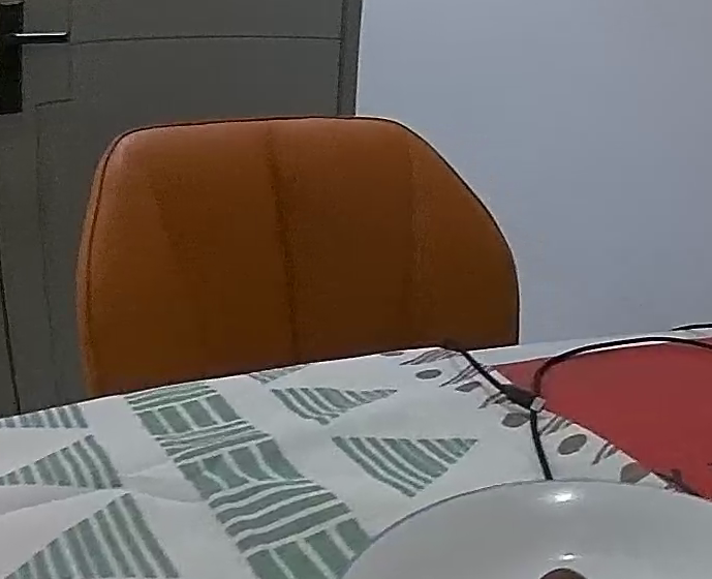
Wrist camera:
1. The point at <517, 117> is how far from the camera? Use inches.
49.4 inches
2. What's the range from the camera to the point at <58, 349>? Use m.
1.585 metres
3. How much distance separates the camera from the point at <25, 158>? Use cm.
146.7 centimetres
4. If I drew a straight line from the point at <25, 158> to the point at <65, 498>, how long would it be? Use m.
1.301 metres
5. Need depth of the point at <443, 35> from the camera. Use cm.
142.2 centimetres
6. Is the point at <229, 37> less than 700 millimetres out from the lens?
No
